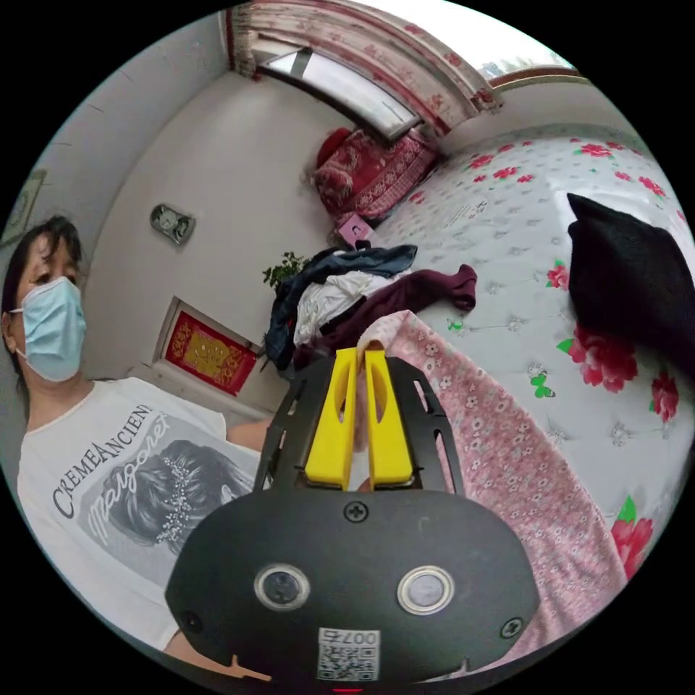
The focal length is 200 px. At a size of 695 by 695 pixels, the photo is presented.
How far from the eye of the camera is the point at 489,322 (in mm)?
408

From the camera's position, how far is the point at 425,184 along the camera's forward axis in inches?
49.16

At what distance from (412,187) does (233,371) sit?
2743 mm

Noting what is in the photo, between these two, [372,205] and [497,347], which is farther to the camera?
[372,205]

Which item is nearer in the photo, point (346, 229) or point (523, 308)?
point (523, 308)

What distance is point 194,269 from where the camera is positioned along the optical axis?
1.551 meters

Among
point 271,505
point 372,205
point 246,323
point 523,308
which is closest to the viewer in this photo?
point 271,505

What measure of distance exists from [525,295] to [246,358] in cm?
255.5

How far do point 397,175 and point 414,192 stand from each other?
0.198 metres

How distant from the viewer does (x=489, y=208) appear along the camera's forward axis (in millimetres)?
571

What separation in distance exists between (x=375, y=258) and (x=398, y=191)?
3.482 ft

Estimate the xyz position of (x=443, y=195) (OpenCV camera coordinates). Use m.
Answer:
(0.566, -0.951, 0.918)

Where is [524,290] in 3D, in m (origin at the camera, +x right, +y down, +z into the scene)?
(0.416, -0.152, 0.360)

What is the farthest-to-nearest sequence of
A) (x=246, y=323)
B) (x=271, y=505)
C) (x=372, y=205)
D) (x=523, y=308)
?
(x=246, y=323), (x=372, y=205), (x=523, y=308), (x=271, y=505)

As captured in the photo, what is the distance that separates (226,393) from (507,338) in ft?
9.581

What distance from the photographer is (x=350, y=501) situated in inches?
1.85

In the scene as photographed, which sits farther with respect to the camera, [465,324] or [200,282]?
[200,282]

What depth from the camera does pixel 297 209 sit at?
5.242 feet

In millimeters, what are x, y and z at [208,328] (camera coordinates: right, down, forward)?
(-1592, -305, 1989)

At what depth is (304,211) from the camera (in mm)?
1620

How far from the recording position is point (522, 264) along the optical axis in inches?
15.22

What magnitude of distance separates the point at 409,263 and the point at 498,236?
14.22 inches

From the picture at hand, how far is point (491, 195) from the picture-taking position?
58.9 centimetres
